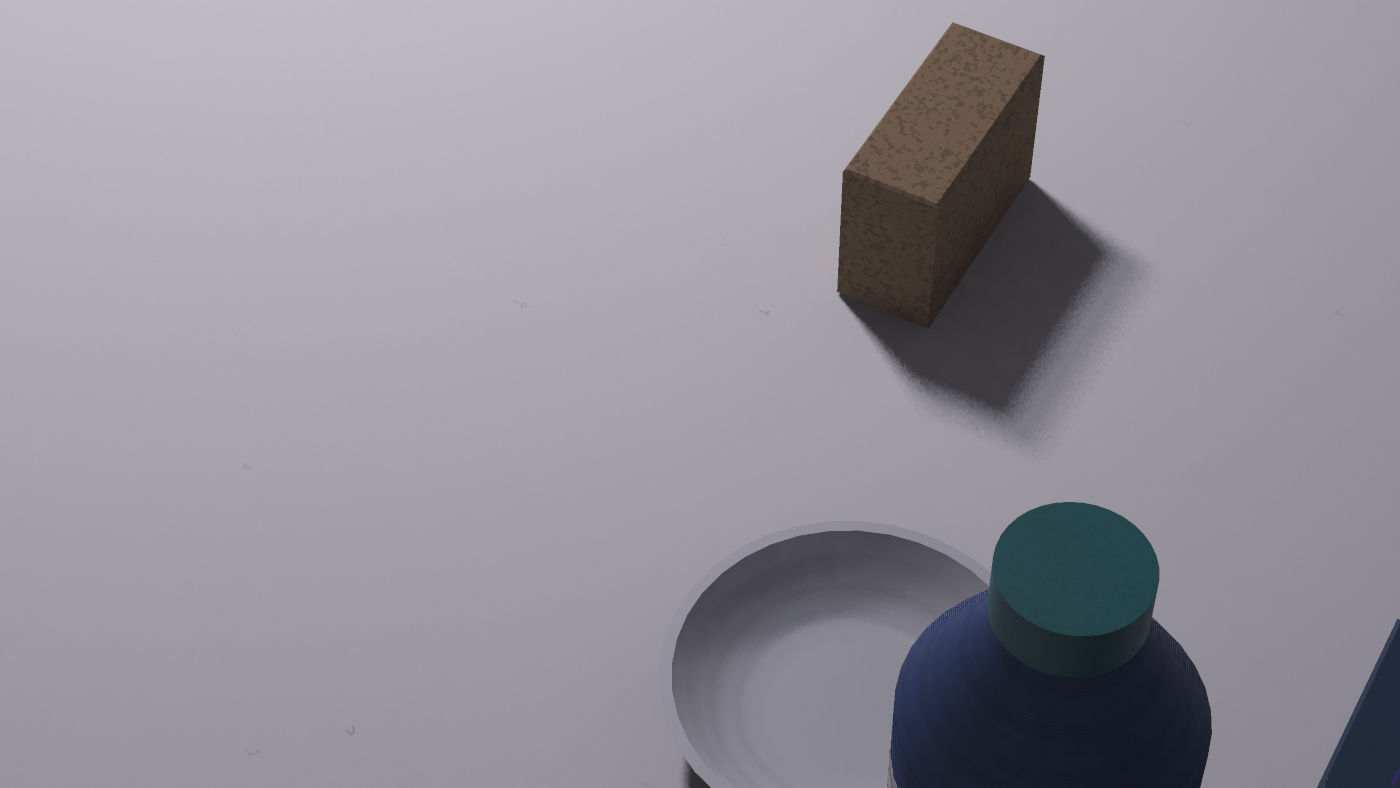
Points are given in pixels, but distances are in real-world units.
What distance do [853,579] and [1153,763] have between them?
0.555 ft

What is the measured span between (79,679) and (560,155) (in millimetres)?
208

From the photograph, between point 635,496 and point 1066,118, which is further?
point 1066,118

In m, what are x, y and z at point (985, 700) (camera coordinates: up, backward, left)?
(-0.057, -0.519, -0.053)

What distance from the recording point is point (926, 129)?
2.385 feet

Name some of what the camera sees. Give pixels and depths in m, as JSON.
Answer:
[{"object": "box", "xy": [938, 174], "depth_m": 0.717}]

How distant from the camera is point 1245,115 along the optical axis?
79.7 centimetres

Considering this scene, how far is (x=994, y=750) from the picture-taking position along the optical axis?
51.9 cm

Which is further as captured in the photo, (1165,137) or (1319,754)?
(1165,137)

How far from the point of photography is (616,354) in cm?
74.1

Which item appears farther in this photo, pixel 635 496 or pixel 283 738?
pixel 635 496

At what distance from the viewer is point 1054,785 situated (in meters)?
0.518

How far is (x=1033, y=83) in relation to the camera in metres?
0.746

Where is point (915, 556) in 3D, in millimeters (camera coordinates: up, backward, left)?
(-39, -679, -52)

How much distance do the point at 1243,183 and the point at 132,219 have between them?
1.009 feet

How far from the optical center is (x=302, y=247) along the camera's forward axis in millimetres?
766

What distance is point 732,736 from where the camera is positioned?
2.160ft

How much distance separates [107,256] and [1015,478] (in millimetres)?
254
